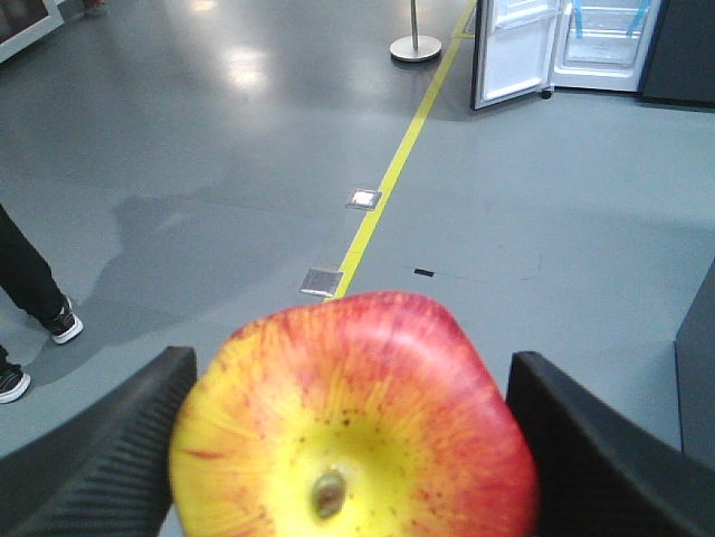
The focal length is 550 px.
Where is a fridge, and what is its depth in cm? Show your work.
Location: (534, 45)
Endpoints: (474, 54), (647, 54)
Span in the image = 647 − 474 = 173 px
Actual span ≈ 74.5 cm
Distance = focal length × actual span ÷ span in the image = 550 × 74.5 ÷ 173 = 236.8 cm
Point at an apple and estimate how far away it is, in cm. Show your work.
Location: (346, 416)
Endpoints: (179, 413), (511, 413)
Span in the image = 511 − 179 = 332 px
Actual span ≈ 6.0 cm
Distance = focal length × actual span ÷ span in the image = 550 × 6.0 ÷ 332 = 9.9 cm
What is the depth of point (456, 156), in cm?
221.9
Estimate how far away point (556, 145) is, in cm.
220.6
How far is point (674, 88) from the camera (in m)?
2.268
